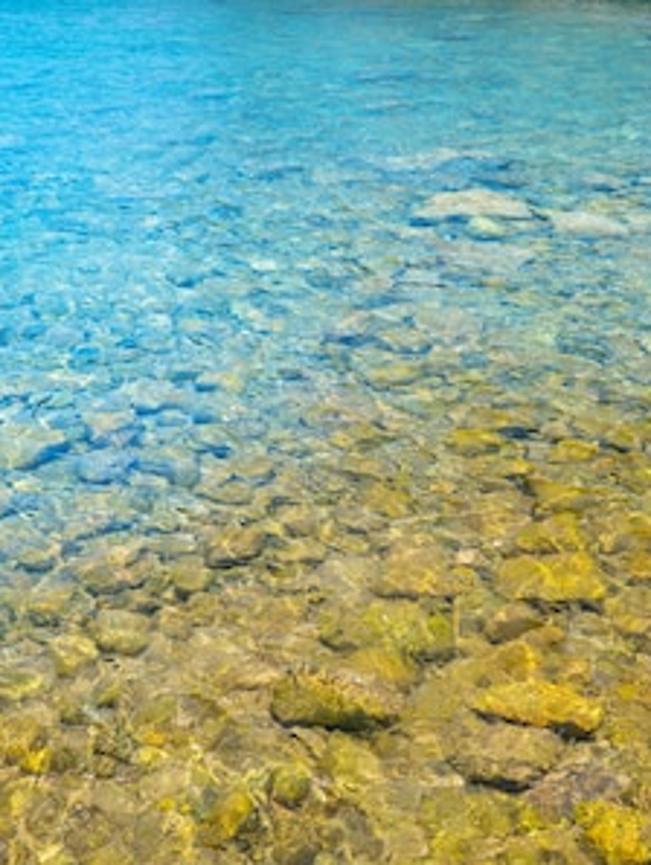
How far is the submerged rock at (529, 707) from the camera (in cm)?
310.9
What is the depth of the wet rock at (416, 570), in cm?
375.4
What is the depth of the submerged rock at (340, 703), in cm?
316.2
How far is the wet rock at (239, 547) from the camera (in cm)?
396.1
